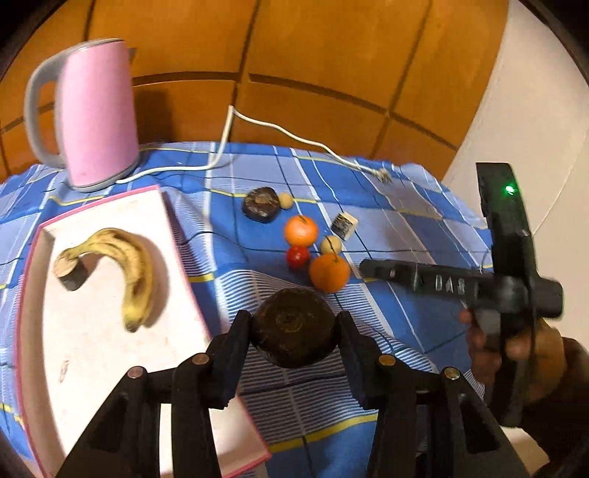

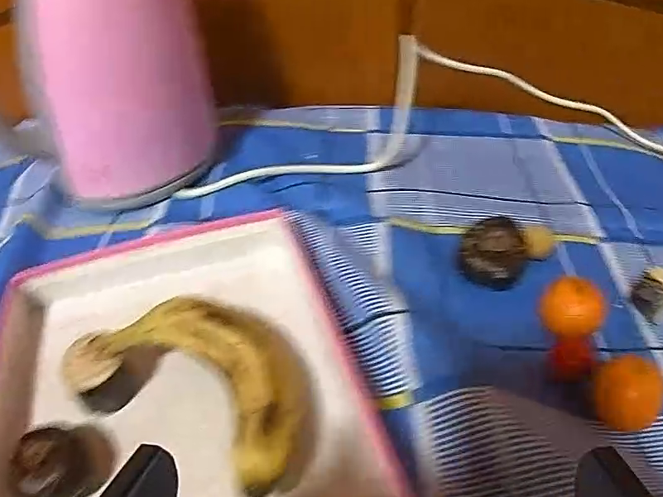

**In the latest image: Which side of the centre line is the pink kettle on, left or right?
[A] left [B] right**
A

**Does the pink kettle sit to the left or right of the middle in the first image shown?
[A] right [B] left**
B

